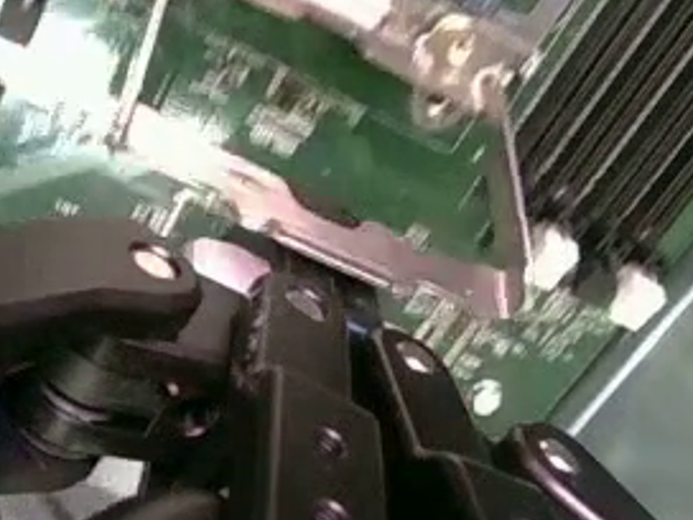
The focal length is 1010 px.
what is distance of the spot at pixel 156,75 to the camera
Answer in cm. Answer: 18.6 cm
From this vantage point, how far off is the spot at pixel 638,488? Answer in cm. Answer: 20.5 cm
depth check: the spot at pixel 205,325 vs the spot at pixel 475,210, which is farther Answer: The spot at pixel 475,210
